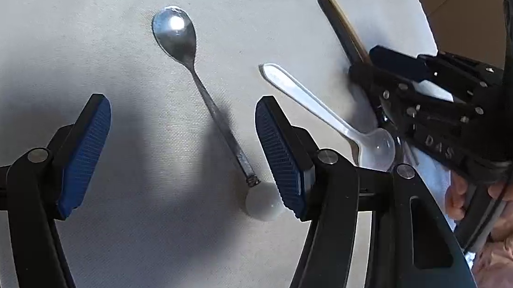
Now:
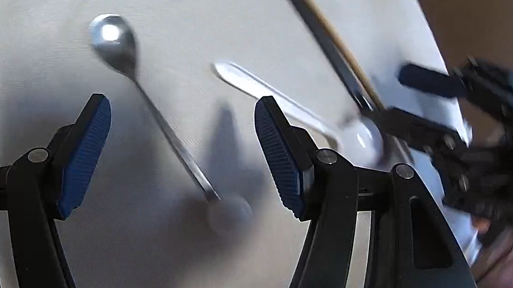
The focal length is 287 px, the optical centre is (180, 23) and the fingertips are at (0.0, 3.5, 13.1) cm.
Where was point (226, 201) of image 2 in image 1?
[263, 185]
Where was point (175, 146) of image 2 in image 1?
[223, 131]
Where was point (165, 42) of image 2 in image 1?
[219, 39]
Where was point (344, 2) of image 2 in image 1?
[372, 26]
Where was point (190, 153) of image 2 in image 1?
[235, 139]
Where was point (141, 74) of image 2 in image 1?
[198, 64]
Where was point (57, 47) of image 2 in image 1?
[119, 30]
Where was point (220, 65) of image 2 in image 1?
[266, 66]
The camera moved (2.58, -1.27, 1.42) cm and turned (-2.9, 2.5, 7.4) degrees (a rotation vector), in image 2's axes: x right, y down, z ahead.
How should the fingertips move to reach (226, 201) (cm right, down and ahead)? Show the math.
Match in image 1: (263, 185)
Lens distortion: large, but it has little effect on this depth
Corrected for the turn = (263, 185) rotated by (2.9, -2.5, -7.4) degrees = (266, 154)
Disparity in y = 154 - 201 = -47 px
Pixels from centre = 154 - 23 = 131 px
Depth = (focal length * move down - pixels from centre * move ahead) / disparity = (287 * (-1.27) - 131 * 1.42) / (-47) = (-364.49 - 186.02) / (-47) = -550.51 / (-47) = 11.7 cm
Right of the camera: about 2.2 cm
Down from the camera: about 8.6 cm
From the fingertips = (right, down, depth) - fingertips = (2.2, 8.6, 11.7) - (0.0, 3.5, 13.1) = (2.2, 5.1, -1.4) cm
Would closing now pinch that exact spot? no
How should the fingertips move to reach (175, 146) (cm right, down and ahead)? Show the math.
Match in image 1: (223, 131)
Lens distortion: too large to triangulate
Estimated depth: about 13.3 cm
Right of the camera: about -0.3 cm
Down from the camera: about 6.2 cm
From the fingertips = (right, down, depth) - fingertips = (-0.3, 6.2, 13.3) - (0.0, 3.5, 13.1) = (-0.3, 2.7, 0.2) cm
Would closing now pinch that exact spot? no
